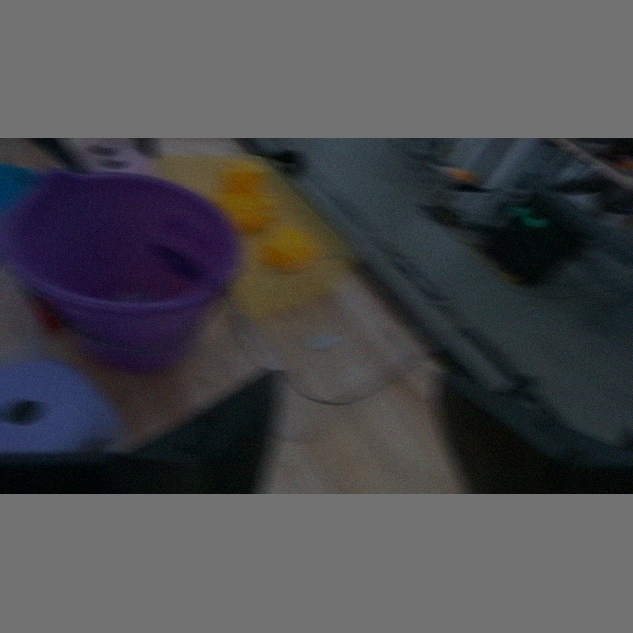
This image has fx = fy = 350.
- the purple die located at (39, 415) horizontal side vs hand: left
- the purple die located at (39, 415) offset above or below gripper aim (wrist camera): down 78mm
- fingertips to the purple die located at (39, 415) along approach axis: 93mm
